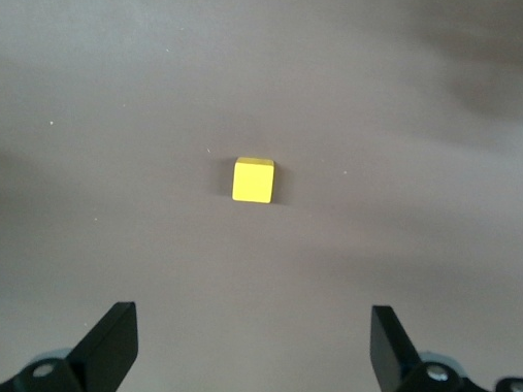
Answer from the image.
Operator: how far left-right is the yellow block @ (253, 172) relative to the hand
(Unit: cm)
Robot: left 2.5 centimeters
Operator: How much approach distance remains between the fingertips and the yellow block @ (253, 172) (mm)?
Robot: 352 millimeters
